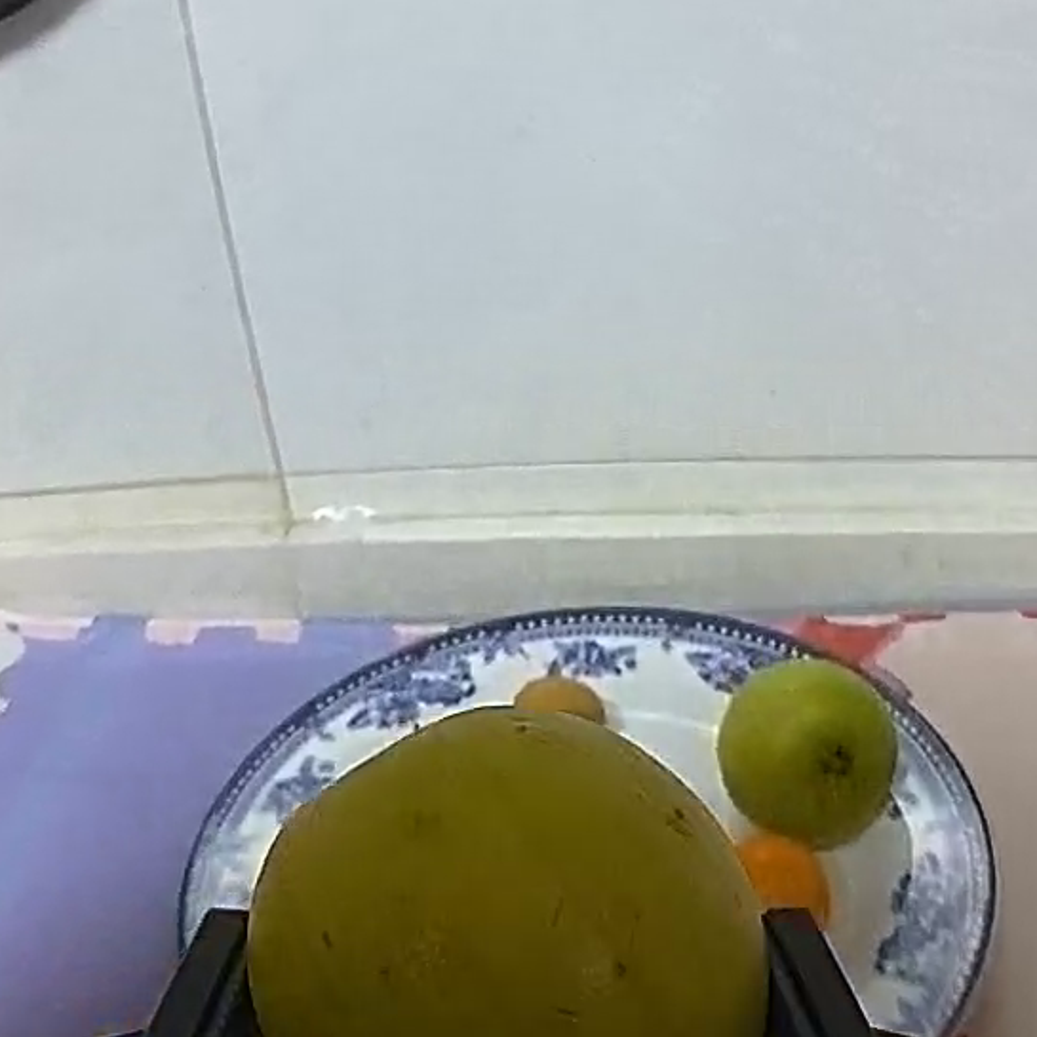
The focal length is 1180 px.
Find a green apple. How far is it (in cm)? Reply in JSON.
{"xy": [811, 748], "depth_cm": 29.3}
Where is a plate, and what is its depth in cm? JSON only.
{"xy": [918, 885], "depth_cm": 28.6}
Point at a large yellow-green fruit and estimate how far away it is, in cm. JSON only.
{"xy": [505, 937], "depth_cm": 8.9}
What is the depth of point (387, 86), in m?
0.322
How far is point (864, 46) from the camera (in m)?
0.295
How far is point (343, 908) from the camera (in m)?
0.093
